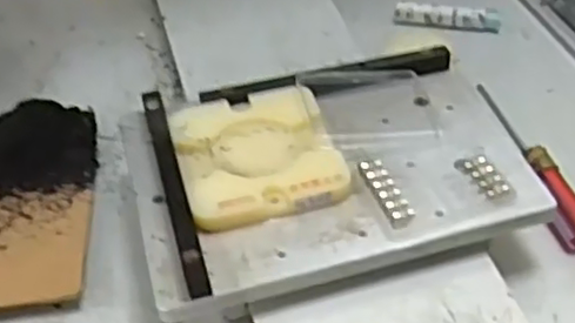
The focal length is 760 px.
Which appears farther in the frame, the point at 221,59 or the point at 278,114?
the point at 221,59

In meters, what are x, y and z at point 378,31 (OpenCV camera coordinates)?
(0.067, -0.095, 0.567)

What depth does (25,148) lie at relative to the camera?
18.66 inches

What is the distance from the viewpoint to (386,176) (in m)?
0.39

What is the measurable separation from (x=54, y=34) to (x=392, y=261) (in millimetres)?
370

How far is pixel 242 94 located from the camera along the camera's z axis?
0.44 m

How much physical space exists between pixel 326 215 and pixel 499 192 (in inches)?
3.43

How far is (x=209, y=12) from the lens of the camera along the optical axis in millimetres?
573

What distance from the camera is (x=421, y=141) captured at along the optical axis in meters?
0.41

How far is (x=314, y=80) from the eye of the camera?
44.5 cm

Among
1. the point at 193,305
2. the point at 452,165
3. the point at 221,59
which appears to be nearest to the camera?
the point at 193,305

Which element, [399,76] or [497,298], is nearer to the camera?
[497,298]

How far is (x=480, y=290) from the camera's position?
35.1cm

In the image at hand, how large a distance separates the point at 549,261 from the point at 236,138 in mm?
180

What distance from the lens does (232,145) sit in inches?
16.33

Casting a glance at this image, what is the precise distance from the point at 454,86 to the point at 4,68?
32.3 cm

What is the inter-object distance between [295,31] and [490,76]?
142mm

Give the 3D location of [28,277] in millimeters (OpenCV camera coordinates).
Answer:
(-128, 59, 401)

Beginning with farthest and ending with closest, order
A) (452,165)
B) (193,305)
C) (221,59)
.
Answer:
(221,59) → (452,165) → (193,305)

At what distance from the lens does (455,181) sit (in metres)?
0.39

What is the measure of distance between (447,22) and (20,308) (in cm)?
36.0

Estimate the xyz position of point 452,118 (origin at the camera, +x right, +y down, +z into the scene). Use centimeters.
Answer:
(9.4, -2.5, 43.2)

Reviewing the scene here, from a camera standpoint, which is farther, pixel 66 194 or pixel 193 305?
pixel 66 194
